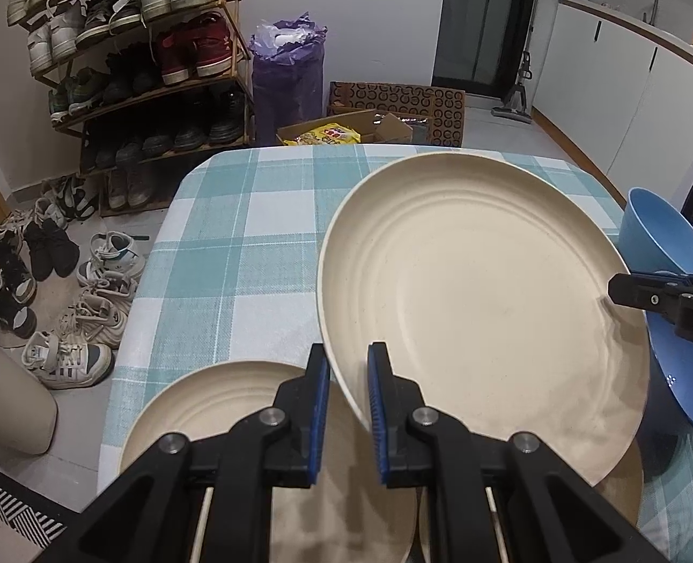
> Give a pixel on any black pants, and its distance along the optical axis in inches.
I can't find the black pants in this picture.
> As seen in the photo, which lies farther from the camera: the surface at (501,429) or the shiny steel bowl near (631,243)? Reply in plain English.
I don't see the shiny steel bowl anywhere in the frame.
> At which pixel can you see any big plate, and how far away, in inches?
(481,308), 6.2 inches
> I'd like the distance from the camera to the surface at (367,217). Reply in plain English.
The surface at (367,217) has a depth from the camera of 6.5 inches.
